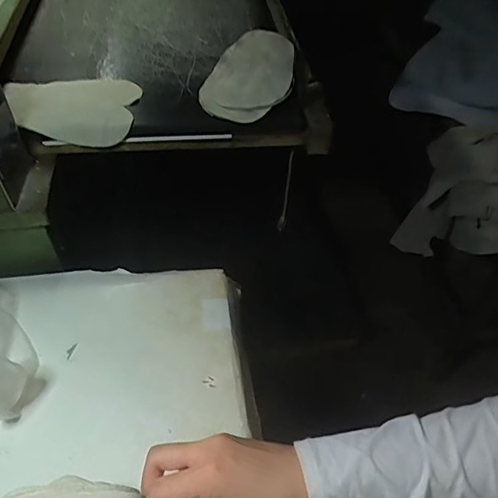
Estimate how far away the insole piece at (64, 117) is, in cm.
70.0
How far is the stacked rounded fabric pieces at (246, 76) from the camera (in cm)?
79.1
